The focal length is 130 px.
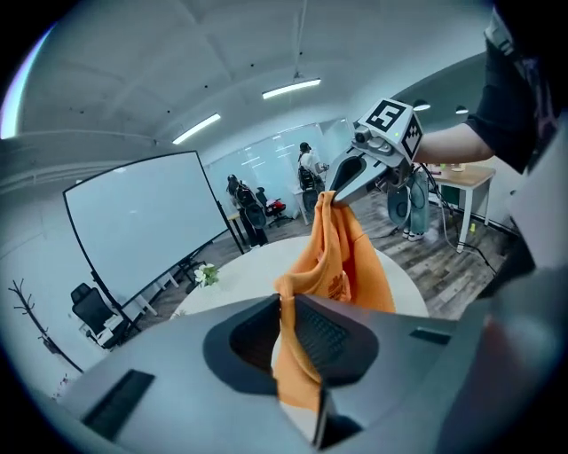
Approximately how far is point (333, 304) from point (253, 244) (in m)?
2.801

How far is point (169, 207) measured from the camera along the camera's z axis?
886 millimetres

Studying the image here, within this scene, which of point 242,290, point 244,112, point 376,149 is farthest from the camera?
point 244,112

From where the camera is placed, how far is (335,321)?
63mm

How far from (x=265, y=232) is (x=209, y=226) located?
2253 mm

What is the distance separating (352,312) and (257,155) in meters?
4.067

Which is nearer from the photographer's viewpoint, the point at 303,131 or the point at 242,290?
the point at 242,290

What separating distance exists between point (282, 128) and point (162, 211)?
3676 millimetres

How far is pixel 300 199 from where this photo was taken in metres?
2.832

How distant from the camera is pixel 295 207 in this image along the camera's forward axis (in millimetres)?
3906

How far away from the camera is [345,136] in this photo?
11.166ft

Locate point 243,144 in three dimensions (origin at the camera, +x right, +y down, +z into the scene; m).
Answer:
(-1.147, -2.358, 3.342)

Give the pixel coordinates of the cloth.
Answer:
[342,257]

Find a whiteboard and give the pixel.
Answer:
(141, 230)

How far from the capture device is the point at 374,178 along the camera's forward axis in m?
0.175

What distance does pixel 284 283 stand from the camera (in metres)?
0.108

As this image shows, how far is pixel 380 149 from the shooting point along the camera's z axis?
0.529 feet

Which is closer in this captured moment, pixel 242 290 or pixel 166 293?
pixel 242 290

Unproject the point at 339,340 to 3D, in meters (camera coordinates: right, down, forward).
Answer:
(0.032, 0.066, 0.061)
